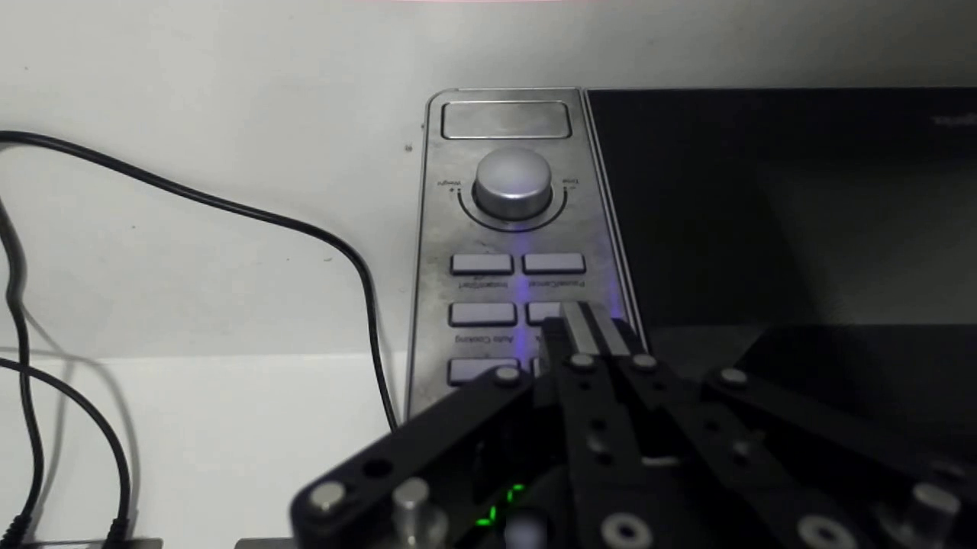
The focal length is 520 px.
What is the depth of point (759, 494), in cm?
7.7
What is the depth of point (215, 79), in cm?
27.0
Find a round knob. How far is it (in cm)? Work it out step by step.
Position in the image: (514, 193)
Edges: (475, 183), (549, 183)
Size in the image = 549 - 475 = 74 px
True size ≈ 3.0 cm
Depth = focal length · true size / size in the image = 520 · 3.0 / 74 = 21.1 cm
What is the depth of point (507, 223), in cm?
20.7
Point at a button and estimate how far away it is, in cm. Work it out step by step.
Position in the image: (466, 313)
Edges: (449, 314), (516, 314)
Size in the image = 516 - 449 = 67 px
True size ≈ 2.3 cm
Depth = focal length · true size / size in the image = 520 · 2.3 / 67 = 17.9 cm
